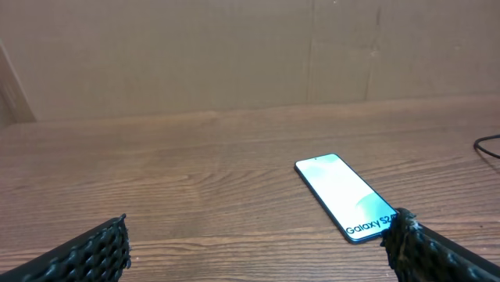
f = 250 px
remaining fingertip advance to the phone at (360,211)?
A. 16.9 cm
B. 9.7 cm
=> A
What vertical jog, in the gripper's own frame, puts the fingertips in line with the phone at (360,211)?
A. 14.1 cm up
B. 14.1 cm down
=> B
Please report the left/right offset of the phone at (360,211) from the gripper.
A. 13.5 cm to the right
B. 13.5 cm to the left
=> A
